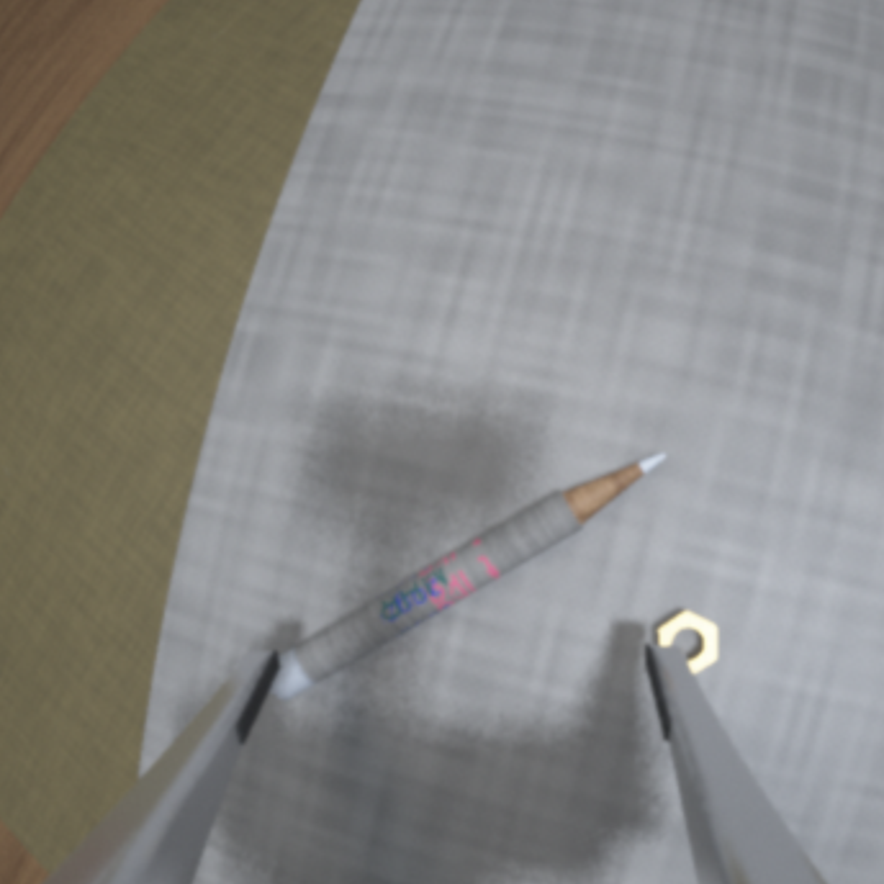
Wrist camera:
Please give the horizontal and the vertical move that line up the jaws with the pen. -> 0.3 cm to the left, then 0.5 cm up
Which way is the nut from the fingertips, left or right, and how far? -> 5.4 cm to the right
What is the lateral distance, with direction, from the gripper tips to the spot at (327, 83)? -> 4.5 cm to the left
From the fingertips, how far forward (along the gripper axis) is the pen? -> 2.6 cm
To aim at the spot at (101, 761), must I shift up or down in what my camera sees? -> down
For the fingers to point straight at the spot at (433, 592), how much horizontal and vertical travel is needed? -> 0.8 cm to the left, then 0.2 cm up
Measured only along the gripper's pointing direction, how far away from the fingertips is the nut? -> 1.8 cm
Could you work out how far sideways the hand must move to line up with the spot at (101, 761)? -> 11.5 cm to the left
